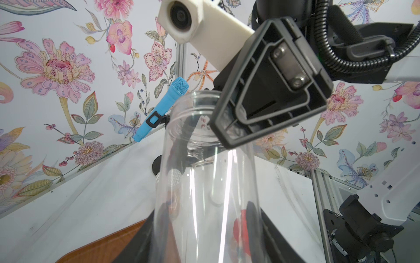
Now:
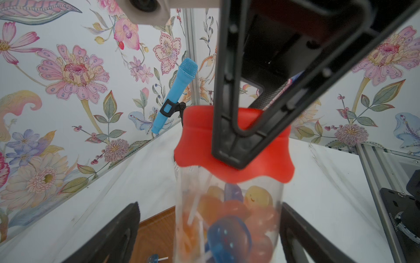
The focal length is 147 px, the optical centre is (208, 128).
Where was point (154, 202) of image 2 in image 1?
[129, 212]
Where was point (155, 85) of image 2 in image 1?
[141, 91]
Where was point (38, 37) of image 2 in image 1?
[23, 28]
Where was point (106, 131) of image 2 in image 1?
[82, 132]
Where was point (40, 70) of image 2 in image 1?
[18, 61]
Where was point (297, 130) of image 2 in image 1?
[267, 151]
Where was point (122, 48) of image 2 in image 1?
[113, 51]
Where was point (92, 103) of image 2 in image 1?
[72, 101]
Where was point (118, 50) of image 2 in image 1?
[109, 52]
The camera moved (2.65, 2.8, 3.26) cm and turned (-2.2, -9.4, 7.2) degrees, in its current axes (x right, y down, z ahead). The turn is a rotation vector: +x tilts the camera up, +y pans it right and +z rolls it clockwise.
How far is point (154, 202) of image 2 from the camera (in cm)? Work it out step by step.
Match in image 1: (129, 212)
Lens distortion: small, but non-square pixels can throw off triangulation
Estimated depth ≈ 38.8 cm
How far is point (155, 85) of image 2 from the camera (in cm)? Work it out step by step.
Match in image 1: (141, 91)
Lens distortion: small
Without the rotation = (141, 91) rotated by (2.2, 9.4, -7.2) degrees = (164, 94)
Disparity in x = 164 − 155 = 9 px, too small to triangulate
Estimated depth ≈ 63.4 cm
